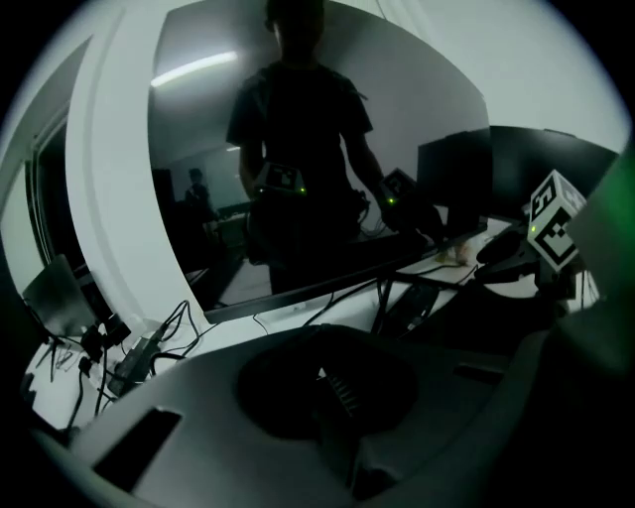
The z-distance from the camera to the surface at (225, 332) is 23.9 cm.
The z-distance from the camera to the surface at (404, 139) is 12.8 cm.
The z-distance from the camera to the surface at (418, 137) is 13.1 cm.
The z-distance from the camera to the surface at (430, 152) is 14.4 cm.
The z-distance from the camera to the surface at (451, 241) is 22.7 cm.
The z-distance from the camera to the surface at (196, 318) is 26.3 cm.
